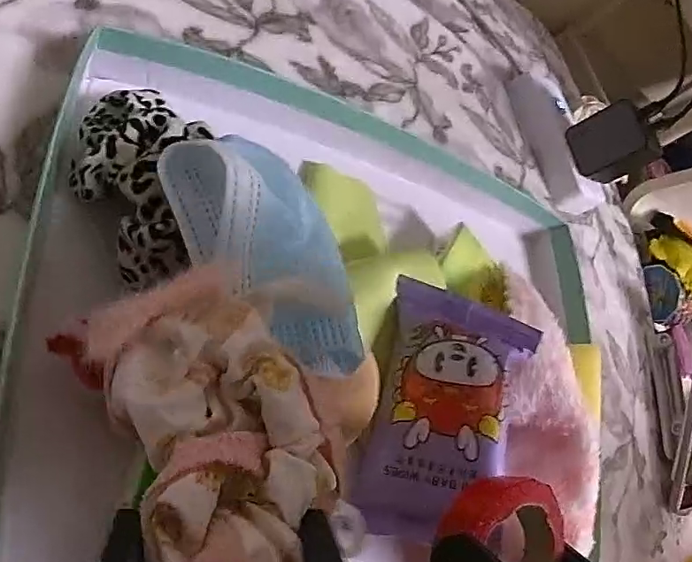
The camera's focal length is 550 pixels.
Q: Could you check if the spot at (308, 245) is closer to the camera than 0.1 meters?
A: No.
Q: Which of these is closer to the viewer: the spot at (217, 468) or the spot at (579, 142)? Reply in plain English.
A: The spot at (217, 468) is nearer the lens.
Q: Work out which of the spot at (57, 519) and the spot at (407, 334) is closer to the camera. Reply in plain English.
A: It's the spot at (57, 519).
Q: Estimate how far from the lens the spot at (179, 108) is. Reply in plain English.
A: Approximately 0.228 meters.
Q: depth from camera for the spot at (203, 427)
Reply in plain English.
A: Roughly 0.111 meters from the viewpoint.
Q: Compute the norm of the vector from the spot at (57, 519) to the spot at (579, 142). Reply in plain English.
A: My estimate is 0.416 meters.
